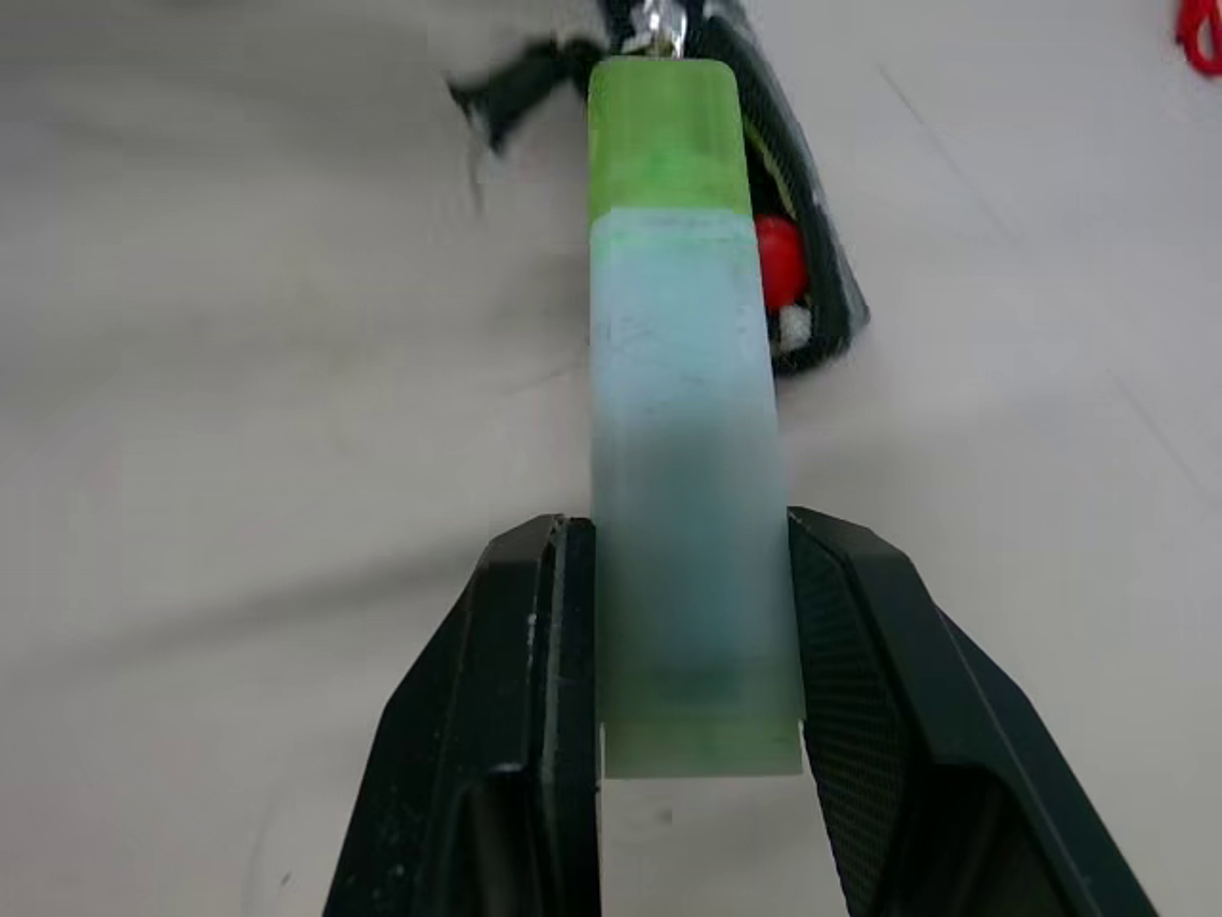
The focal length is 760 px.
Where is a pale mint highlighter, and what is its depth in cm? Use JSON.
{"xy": [697, 631], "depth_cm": 8.5}
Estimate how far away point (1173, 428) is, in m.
0.274
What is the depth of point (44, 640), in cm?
15.1
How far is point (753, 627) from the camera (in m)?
0.085
